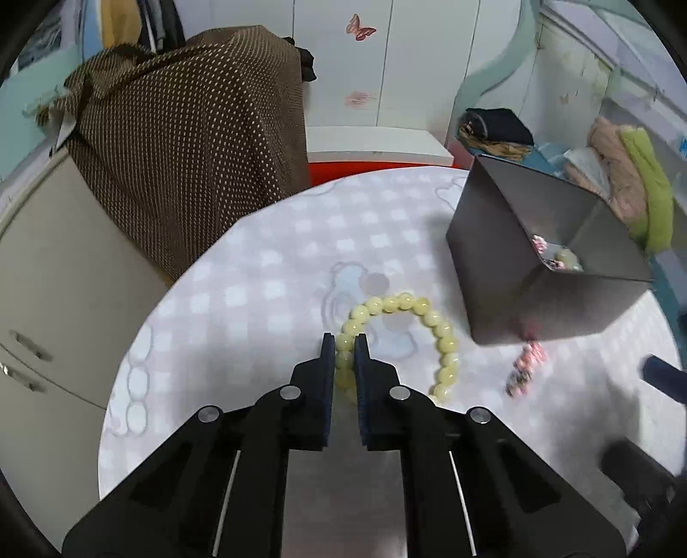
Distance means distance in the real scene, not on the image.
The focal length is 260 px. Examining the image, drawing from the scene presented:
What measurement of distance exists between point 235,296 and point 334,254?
66 mm

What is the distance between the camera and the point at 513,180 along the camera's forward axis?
0.462 feet

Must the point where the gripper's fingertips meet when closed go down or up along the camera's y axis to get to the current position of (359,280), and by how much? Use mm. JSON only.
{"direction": "up", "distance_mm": 32}

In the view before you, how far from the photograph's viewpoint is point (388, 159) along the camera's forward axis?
93.4cm

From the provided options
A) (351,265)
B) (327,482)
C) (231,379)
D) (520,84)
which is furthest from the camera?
(520,84)

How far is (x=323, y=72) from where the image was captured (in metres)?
0.877

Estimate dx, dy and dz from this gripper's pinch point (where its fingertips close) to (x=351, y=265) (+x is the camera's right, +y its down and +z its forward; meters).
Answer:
(0.005, -0.042, 0.031)

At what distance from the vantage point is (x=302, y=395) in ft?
0.252

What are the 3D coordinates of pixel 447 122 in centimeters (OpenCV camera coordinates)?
(51.4, -76.9, 108.1)

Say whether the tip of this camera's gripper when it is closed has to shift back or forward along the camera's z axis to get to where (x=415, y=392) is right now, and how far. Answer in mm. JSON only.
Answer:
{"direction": "back", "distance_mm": 53}

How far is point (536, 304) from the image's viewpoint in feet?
0.308

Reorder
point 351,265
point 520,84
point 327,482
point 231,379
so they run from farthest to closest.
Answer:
1. point 520,84
2. point 351,265
3. point 231,379
4. point 327,482

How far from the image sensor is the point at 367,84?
0.934 metres

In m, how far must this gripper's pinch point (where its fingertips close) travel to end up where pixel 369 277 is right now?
0.045

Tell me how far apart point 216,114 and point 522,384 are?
51.2cm

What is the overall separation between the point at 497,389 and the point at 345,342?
86 millimetres

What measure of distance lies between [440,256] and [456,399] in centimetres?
9.4

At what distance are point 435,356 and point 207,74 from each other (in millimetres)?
485

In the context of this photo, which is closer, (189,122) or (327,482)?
(327,482)

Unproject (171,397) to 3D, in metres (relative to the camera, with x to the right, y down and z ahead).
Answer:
(-0.089, 0.062, 0.103)

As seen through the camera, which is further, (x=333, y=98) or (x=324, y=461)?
(x=333, y=98)

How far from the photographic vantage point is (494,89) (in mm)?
889

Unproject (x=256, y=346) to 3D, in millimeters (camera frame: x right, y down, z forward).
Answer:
(-44, 36, 126)

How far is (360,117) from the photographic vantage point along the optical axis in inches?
41.98

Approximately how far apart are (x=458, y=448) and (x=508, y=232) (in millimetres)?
94

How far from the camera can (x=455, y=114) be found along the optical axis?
3.362 feet
